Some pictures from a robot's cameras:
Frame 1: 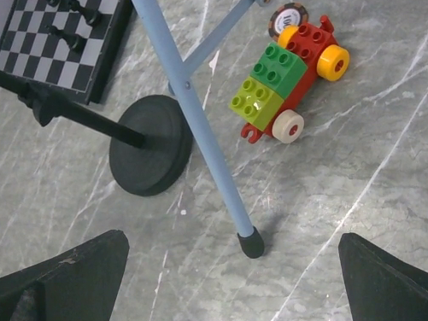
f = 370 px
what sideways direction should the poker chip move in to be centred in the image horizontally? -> left
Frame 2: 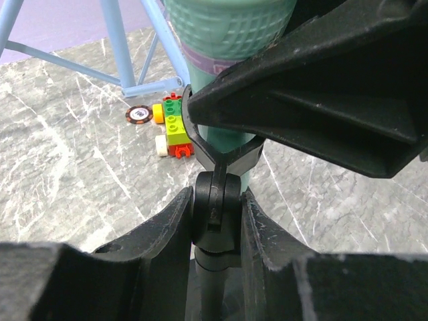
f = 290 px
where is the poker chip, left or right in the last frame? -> left
